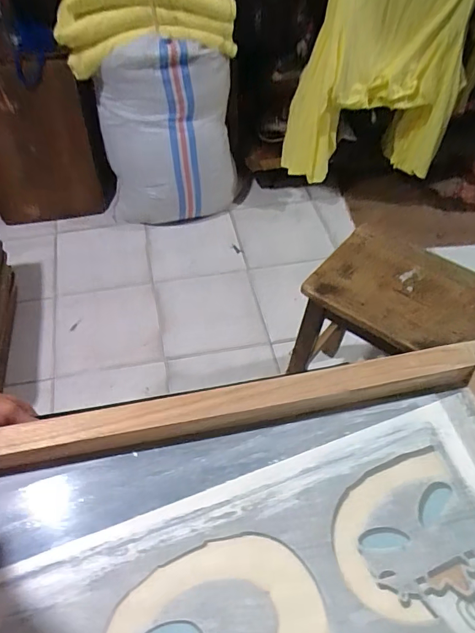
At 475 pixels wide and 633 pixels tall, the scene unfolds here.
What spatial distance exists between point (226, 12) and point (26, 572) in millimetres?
1738

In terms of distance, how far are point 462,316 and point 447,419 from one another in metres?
0.47

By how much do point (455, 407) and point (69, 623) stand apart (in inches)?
21.45

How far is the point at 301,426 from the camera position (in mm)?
556

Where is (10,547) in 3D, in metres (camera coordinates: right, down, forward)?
(-0.263, 0.270, 0.438)

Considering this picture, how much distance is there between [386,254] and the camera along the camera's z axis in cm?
112.5

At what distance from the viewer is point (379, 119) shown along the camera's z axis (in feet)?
6.74

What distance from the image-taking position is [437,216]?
218.2 cm

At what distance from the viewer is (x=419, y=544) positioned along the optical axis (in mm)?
464

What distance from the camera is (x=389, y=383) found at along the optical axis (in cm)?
56.1

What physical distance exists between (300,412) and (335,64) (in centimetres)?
163.7

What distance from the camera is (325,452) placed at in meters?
0.53

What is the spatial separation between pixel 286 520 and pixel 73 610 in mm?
255

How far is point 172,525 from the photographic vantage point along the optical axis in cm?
46.1

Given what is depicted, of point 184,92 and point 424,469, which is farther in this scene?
point 184,92

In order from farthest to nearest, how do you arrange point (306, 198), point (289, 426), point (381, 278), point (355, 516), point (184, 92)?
1. point (306, 198)
2. point (184, 92)
3. point (381, 278)
4. point (289, 426)
5. point (355, 516)

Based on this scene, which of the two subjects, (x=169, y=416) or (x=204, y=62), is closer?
(x=169, y=416)

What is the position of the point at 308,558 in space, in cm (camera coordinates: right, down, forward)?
(8.1, 27.8, 44.7)

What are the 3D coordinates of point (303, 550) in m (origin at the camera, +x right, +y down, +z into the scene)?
(0.076, 0.270, 0.452)

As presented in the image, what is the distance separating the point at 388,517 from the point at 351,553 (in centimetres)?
6.6

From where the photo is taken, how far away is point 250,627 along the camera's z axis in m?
0.40

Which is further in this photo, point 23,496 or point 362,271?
point 362,271

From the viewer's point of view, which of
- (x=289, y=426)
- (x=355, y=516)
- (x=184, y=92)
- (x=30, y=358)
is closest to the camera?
(x=355, y=516)
